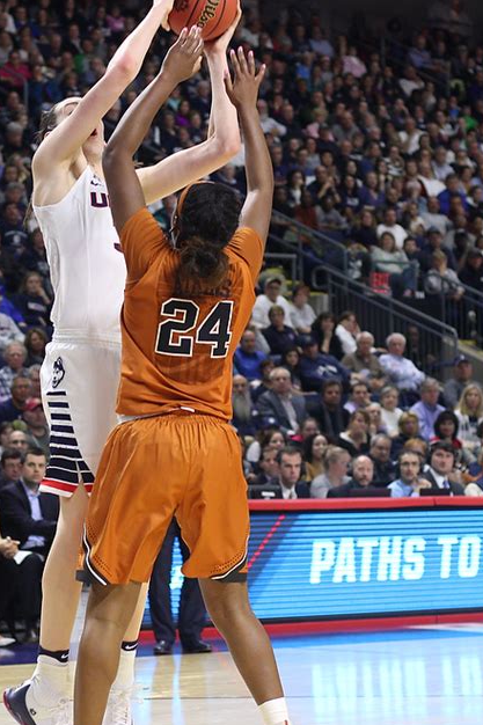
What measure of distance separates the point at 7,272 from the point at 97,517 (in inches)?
411

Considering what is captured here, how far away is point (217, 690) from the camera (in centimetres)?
762

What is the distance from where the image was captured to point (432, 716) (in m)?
6.69

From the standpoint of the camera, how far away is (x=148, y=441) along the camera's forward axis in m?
4.48

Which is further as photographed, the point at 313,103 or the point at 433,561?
the point at 313,103

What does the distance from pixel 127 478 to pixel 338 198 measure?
15045 millimetres

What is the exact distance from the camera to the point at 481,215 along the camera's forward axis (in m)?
20.8

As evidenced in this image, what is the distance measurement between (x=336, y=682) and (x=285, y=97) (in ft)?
46.1

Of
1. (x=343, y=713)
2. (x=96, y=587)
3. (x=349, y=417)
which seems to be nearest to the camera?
(x=96, y=587)

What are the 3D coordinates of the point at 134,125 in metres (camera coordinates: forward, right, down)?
(4.61, -0.35, -0.77)

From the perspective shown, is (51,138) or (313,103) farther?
(313,103)

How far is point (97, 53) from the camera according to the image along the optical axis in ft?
61.6

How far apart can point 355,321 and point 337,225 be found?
8.19ft

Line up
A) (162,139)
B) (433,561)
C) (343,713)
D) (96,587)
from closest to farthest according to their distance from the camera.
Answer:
(96,587) < (343,713) < (433,561) < (162,139)

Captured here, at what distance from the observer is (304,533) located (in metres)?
10.7

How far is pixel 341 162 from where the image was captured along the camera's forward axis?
20047 millimetres

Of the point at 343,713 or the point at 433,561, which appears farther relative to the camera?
the point at 433,561

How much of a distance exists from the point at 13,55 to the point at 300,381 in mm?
5788

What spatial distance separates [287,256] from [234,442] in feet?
42.6

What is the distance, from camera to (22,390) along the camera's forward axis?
1249 cm

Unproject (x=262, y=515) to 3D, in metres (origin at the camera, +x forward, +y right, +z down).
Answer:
(10.56, 0.16, 1.15)

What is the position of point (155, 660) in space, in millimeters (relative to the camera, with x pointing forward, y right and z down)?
(9021, -547, 1904)

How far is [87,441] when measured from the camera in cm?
510
